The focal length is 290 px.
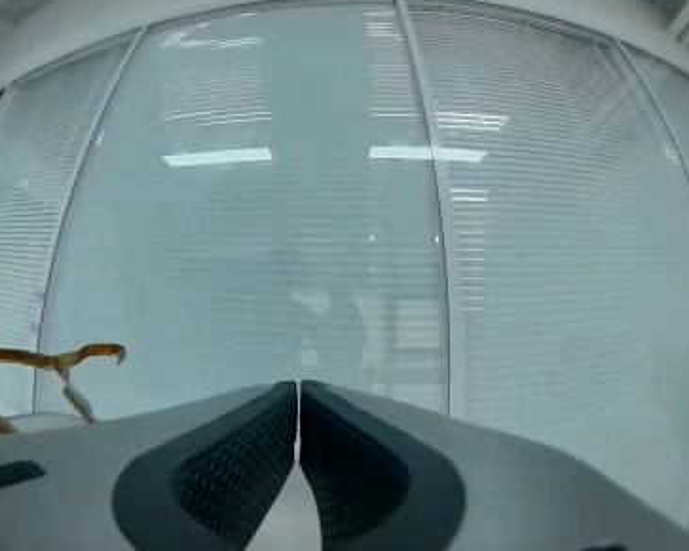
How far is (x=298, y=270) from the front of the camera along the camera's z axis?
2.060 ft

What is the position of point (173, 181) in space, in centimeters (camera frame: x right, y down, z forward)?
(-46.1, -24.9, 66.4)

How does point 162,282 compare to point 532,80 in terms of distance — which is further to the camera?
point 532,80

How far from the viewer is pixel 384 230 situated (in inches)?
25.41

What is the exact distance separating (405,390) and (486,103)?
79.3cm

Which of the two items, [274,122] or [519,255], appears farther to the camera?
[274,122]

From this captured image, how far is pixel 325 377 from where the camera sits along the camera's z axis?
1.937 ft

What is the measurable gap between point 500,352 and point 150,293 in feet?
2.66

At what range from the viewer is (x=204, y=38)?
77.2cm

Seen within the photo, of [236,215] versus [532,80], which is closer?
[236,215]

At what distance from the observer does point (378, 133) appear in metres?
0.69

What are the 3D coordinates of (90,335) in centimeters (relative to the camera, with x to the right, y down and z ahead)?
(-65.7, 18.0, 58.5)

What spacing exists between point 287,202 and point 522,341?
2.039 ft

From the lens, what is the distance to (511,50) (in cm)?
77.6

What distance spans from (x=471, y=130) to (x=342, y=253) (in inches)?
19.38

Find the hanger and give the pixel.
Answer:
(37,358)

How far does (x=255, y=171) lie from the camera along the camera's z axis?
67.0 cm

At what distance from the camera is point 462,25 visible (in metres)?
0.80
